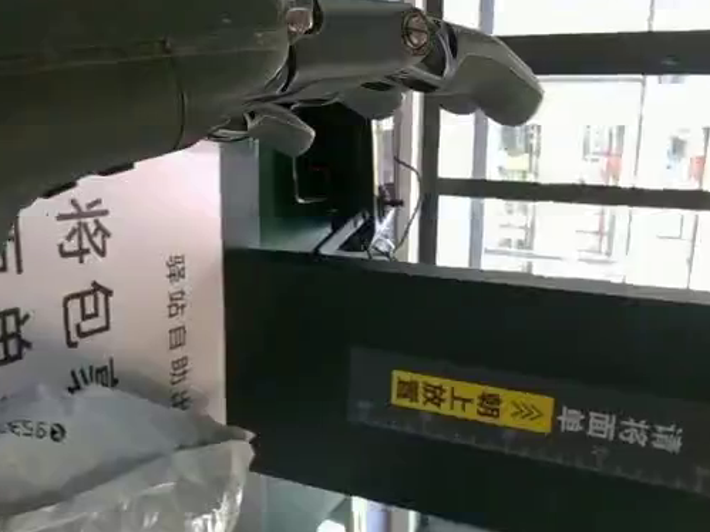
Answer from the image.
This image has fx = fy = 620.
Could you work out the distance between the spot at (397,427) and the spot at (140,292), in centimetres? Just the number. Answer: 15.7
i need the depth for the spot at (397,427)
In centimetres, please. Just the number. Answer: 34.8
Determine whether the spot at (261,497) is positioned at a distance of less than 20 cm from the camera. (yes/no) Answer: No.
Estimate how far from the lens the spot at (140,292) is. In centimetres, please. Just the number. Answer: 31.8
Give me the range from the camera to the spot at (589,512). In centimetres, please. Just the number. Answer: 31.2
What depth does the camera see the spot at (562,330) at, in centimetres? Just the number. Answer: 30.3
